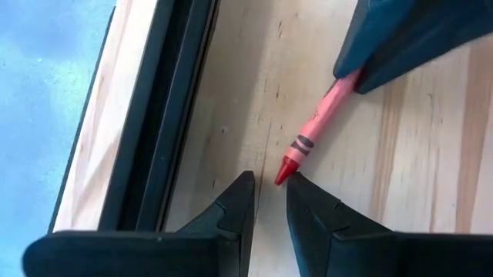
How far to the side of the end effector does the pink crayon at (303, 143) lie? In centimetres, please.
right 1.4
